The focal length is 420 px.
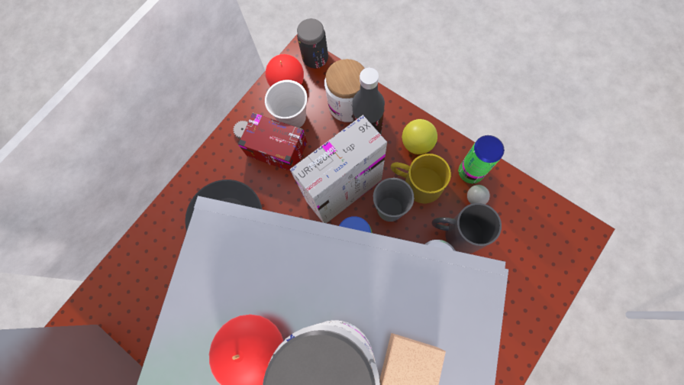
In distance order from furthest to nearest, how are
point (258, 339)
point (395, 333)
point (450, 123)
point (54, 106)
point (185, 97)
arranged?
point (450, 123)
point (185, 97)
point (54, 106)
point (395, 333)
point (258, 339)

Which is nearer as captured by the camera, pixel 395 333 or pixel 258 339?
pixel 258 339

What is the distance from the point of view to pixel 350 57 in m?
2.01

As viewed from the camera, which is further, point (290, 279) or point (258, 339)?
point (290, 279)

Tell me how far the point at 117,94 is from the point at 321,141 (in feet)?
1.53

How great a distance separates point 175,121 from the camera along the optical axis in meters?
1.15

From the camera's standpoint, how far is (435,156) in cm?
79.9

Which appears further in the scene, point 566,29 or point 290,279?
point 566,29

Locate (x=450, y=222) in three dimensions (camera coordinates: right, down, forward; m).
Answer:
(0.195, 0.054, 0.748)

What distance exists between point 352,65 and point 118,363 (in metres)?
0.70

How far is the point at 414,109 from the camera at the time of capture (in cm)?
91.3

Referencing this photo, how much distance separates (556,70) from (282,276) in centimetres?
198.2

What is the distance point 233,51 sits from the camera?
3.884 feet

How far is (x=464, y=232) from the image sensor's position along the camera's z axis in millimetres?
831

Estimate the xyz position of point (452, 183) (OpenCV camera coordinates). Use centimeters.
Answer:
(22.8, -1.8, 86.4)

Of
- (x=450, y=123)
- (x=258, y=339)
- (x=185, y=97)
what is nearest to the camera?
(x=258, y=339)

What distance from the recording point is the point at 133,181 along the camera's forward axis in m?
1.15

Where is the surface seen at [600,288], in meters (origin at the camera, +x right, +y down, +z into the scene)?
(1.033, 0.383, 1.671)

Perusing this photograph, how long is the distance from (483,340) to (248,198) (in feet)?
1.97

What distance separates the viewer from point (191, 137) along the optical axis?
125.9cm

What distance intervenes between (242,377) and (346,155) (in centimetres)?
41.4

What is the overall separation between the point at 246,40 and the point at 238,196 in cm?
56.1

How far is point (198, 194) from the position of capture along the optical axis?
0.86 meters
